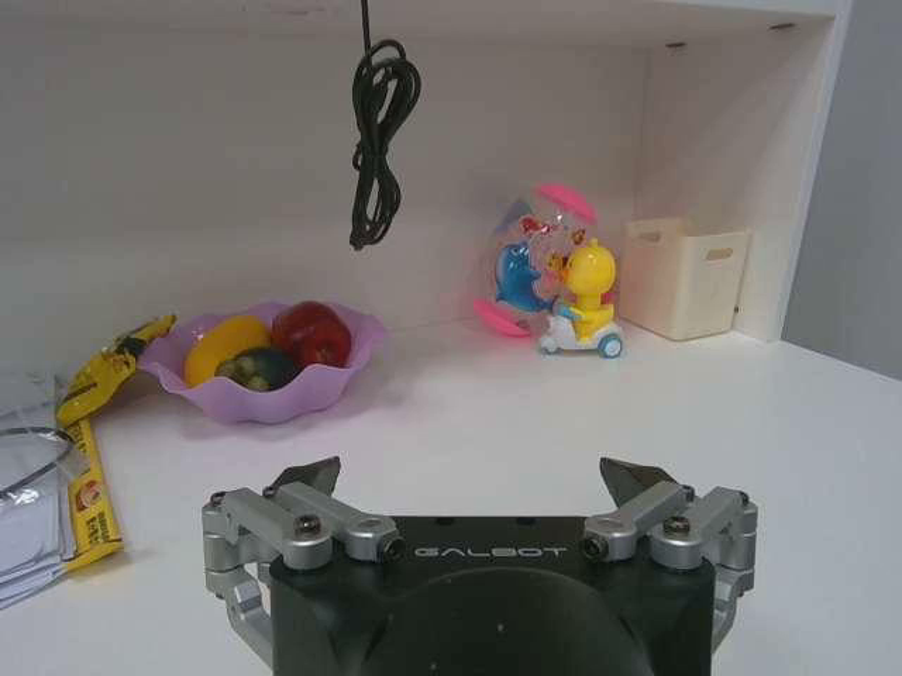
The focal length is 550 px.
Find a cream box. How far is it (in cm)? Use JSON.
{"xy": [685, 275], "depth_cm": 60.9}
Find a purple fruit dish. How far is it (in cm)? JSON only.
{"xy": [261, 358], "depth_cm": 46.3}
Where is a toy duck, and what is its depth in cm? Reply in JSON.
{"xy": [581, 299], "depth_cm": 58.4}
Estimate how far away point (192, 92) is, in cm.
51.8
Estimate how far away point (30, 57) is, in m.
0.462
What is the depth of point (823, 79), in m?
0.533
